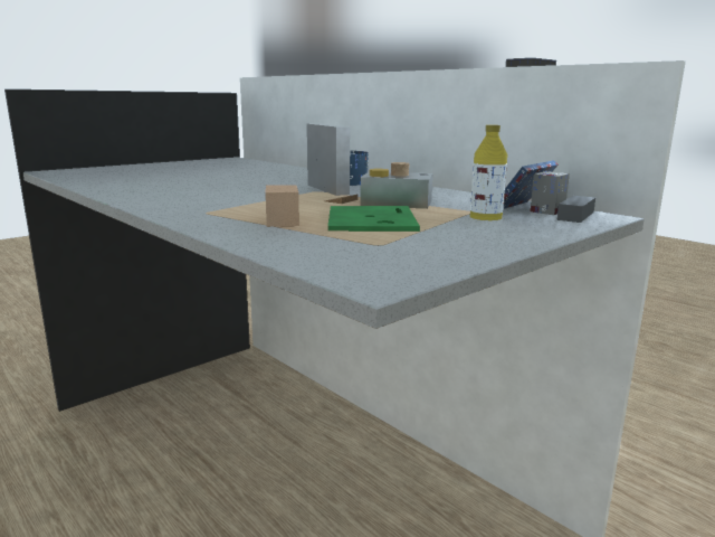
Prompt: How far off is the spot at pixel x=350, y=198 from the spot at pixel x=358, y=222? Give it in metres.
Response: 0.28 m

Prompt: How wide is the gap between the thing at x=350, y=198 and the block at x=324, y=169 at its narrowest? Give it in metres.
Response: 0.03 m

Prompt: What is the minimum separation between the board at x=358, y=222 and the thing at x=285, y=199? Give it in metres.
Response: 0.06 m

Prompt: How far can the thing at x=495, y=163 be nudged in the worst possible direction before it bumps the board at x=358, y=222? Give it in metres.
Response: 0.13 m

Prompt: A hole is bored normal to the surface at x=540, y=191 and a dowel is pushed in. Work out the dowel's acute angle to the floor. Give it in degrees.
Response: 0 degrees

